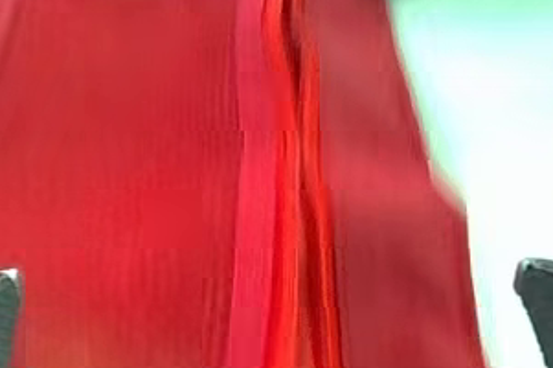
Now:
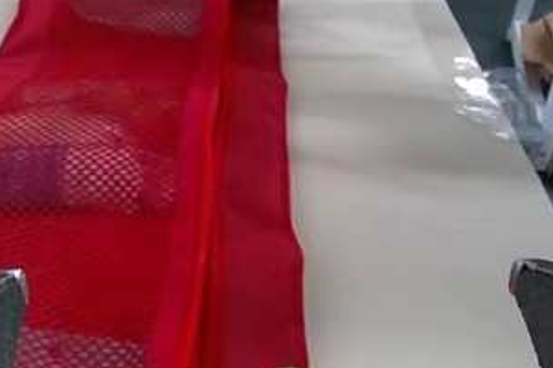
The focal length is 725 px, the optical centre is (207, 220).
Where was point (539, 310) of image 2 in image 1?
on the gripper
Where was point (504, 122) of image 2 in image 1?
out of view
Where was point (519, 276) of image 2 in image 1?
on the gripper
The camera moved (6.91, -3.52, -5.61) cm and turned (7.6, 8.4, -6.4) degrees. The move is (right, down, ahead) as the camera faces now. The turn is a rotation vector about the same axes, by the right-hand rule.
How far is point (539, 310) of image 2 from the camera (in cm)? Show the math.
Match in image 1: it moves with the camera, so can't triangulate
Depth ≈ 9.8 cm
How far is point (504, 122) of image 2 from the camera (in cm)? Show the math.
Match in image 1: out of view, so can't triangulate
Depth ≈ 39.4 cm
